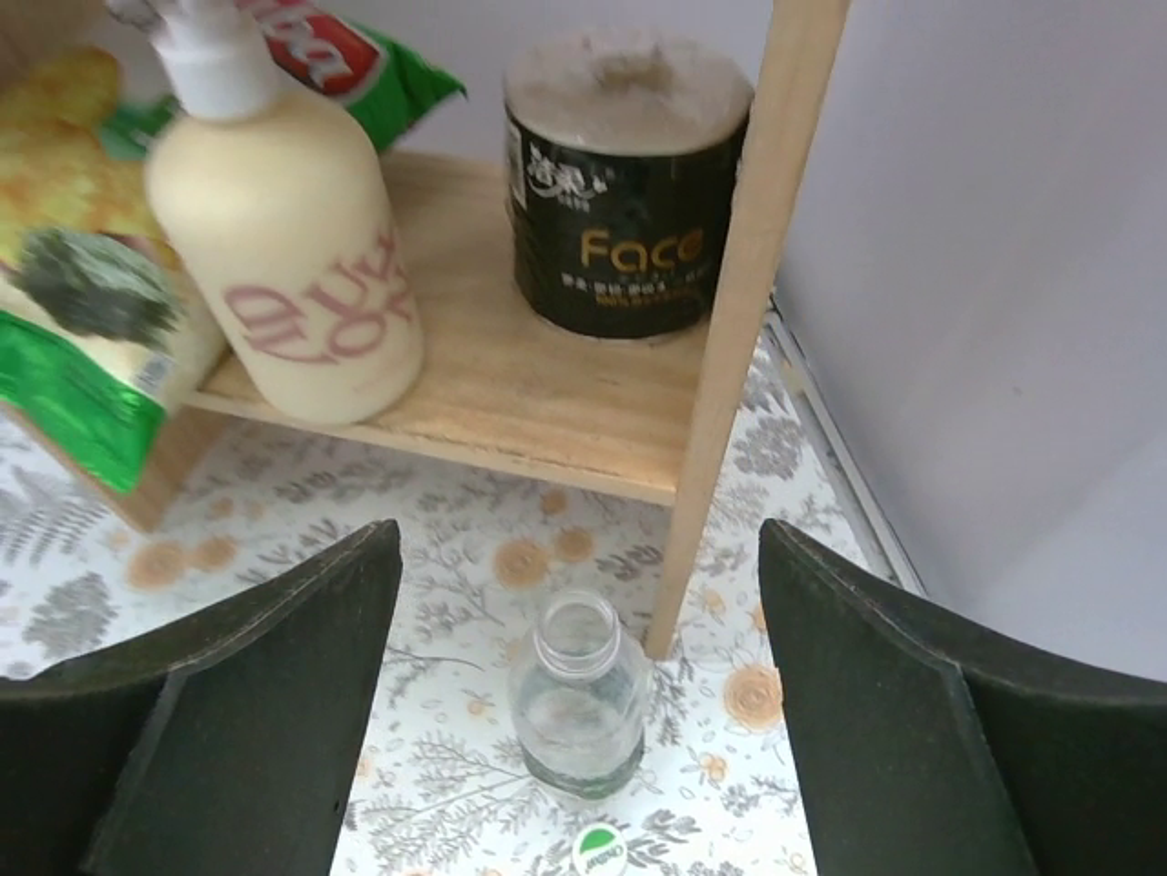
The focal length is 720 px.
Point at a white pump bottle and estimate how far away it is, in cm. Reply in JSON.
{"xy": [265, 187], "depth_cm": 22.6}
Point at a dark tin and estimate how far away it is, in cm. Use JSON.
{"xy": [617, 232], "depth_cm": 28.9}
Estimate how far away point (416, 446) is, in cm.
32.1
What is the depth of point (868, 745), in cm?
9.1
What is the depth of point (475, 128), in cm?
59.5
